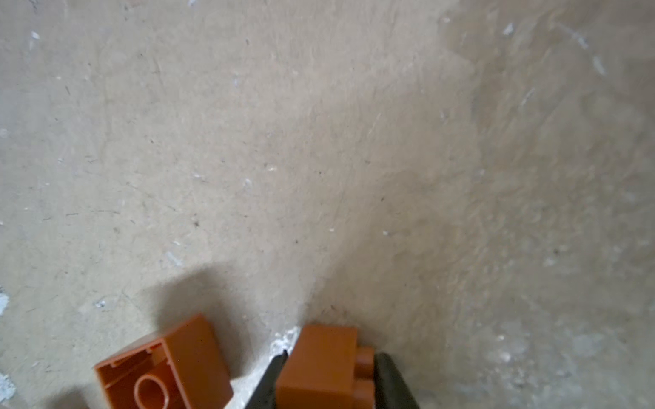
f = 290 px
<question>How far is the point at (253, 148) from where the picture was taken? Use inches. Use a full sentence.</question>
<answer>By my estimate, the point at (253, 148) is 4.1 inches from the camera.</answer>
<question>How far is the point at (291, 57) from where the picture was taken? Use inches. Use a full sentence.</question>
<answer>By my estimate, the point at (291, 57) is 3.9 inches from the camera.</answer>
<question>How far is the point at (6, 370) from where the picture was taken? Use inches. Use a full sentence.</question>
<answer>By my estimate, the point at (6, 370) is 5.5 inches from the camera.</answer>
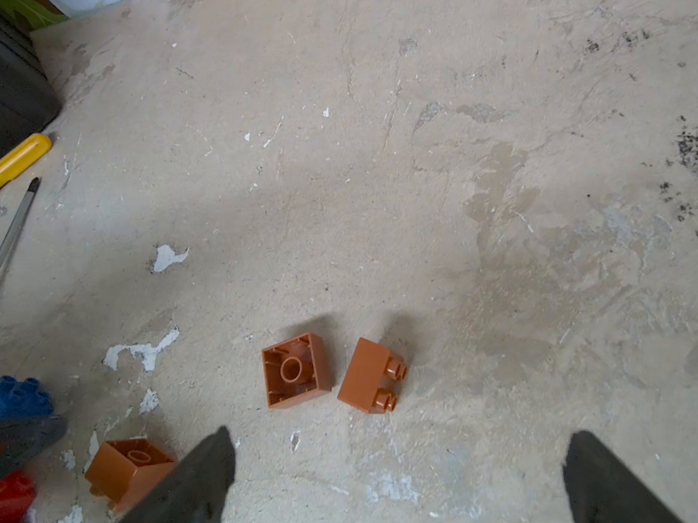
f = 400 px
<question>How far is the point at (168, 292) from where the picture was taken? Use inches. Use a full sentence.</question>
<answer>By my estimate, the point at (168, 292) is 12.6 inches from the camera.</answer>
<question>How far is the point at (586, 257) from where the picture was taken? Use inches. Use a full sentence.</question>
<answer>By my estimate, the point at (586, 257) is 8.8 inches from the camera.</answer>
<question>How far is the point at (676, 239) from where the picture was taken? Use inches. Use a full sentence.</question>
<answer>By my estimate, the point at (676, 239) is 8.2 inches from the camera.</answer>
